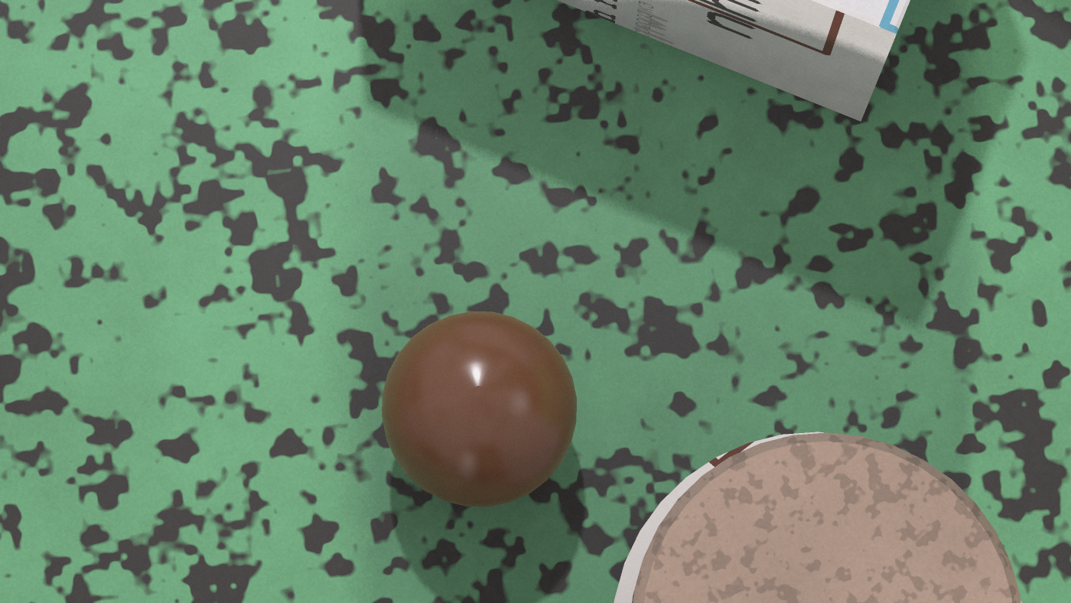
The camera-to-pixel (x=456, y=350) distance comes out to 67 cm.
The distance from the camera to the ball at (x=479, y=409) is 67 cm.
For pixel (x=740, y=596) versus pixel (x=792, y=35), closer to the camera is pixel (x=740, y=596).
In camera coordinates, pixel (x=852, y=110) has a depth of 72 cm.
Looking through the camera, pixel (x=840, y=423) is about 71 cm away.
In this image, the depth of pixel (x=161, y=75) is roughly 73 cm.
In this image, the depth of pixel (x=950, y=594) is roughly 60 cm.
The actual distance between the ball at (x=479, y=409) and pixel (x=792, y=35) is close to 11 cm.
